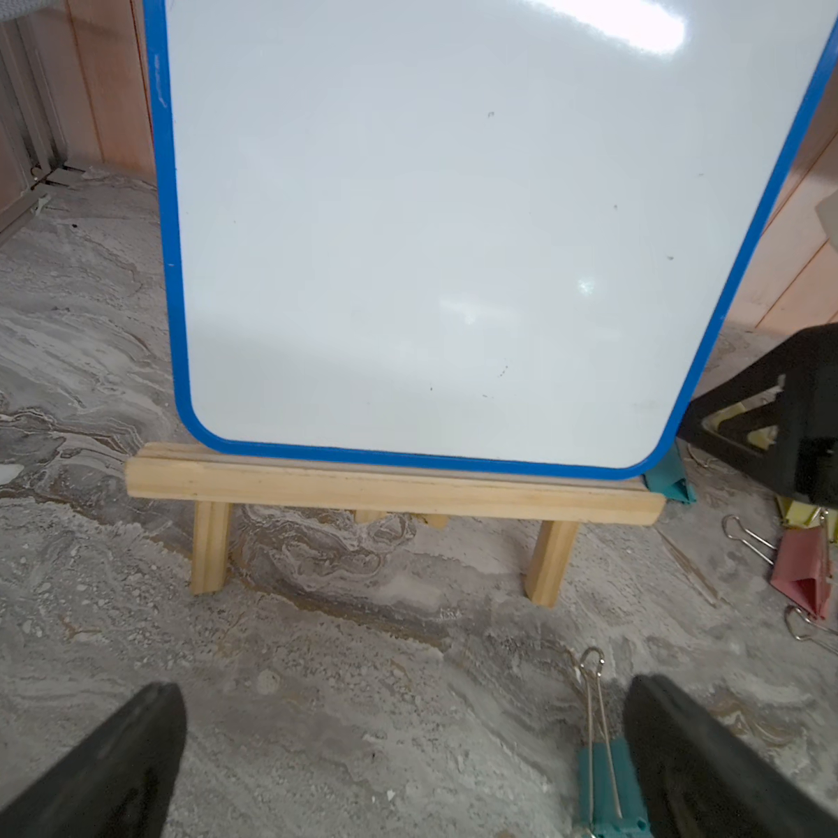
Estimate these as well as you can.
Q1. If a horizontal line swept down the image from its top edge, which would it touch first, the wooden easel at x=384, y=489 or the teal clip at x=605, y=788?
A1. The wooden easel.

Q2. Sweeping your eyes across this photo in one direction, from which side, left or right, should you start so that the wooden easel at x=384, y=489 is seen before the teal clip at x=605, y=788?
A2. Left.

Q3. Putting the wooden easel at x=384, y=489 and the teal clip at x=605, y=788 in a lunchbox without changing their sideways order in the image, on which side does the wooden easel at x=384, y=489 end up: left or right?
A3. Left.

